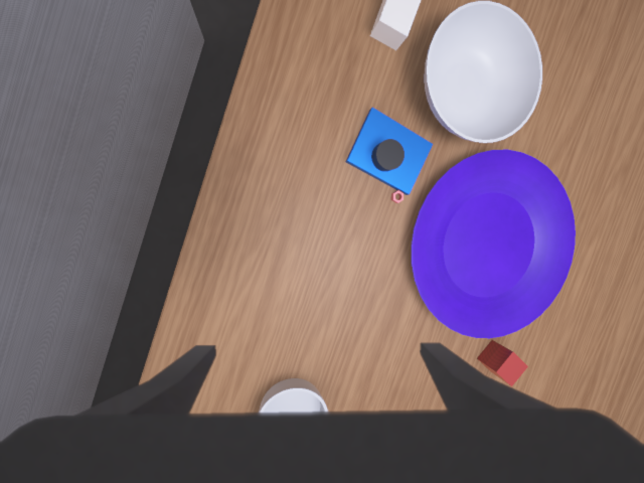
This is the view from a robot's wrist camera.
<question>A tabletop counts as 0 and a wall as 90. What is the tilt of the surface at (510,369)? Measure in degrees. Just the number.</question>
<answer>0</answer>
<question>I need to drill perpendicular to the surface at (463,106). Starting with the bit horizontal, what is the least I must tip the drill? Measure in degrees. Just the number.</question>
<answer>90</answer>
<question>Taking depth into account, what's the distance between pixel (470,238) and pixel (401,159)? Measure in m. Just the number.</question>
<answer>0.14</answer>
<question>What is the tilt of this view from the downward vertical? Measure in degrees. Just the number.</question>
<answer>13</answer>
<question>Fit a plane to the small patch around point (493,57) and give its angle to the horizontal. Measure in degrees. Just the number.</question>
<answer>39</answer>
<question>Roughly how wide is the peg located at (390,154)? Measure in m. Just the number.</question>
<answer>0.03</answer>
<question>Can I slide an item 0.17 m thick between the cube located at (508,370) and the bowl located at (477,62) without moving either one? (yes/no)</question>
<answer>Yes</answer>
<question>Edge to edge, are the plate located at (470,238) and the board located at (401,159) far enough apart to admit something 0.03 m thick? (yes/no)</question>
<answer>No</answer>
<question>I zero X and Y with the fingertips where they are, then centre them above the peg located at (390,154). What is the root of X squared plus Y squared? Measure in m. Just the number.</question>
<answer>0.16</answer>
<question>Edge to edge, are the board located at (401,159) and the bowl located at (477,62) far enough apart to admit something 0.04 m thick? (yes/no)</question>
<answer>No</answer>
